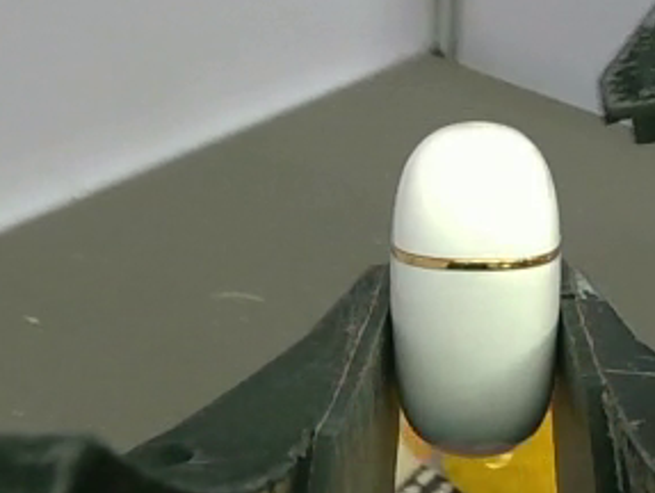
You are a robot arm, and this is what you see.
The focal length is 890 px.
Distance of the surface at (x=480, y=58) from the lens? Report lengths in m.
Approximately 1.053 m.
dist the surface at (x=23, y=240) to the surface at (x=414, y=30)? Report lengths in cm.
Approximately 52.5 cm.
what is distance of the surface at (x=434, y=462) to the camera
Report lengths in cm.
Approximately 51.6 cm.
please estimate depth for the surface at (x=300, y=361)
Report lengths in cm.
Approximately 10.5 cm.
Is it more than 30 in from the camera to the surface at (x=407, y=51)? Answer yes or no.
Yes.
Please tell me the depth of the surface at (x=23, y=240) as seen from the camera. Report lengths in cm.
Approximately 73.7 cm.
